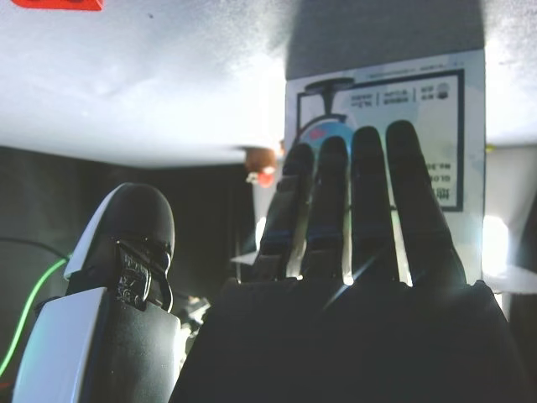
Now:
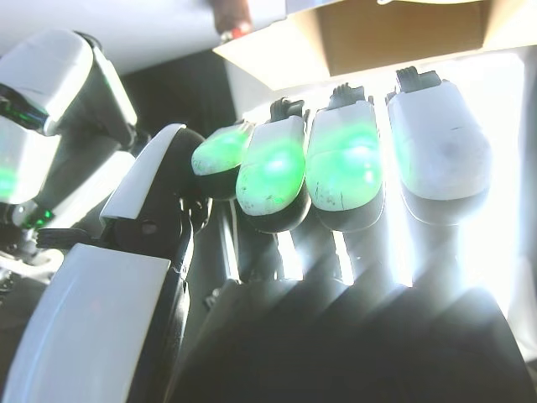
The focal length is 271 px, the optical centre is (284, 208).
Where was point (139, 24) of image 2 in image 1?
[234, 141]
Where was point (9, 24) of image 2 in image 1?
[131, 132]
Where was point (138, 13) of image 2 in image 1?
[235, 137]
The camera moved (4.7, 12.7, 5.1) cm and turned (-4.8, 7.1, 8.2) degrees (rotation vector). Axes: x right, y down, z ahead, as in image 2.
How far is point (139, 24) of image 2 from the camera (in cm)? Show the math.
In image 1: (234, 141)
Lens distortion: small
With the camera's turn undone = (234, 141) rotated by (4.8, -7.1, -8.2) degrees = (185, 125)
Disparity in y = 125 - 24 = 101 px
Pixels from centre = 125 - 208 = -83 px
Depth = (focal length × move down - pixels from centre × move ahead) / disparity = (271 × 12.7 - (-83) × 5.1) / 101 = (3441.7 - (-423.3)) / 101 = 3865 / 101 = 38.3 cm
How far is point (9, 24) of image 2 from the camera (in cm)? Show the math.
In image 1: (131, 132)
Lens distortion: too large to triangulate
Estimated depth ≈ 34.5 cm
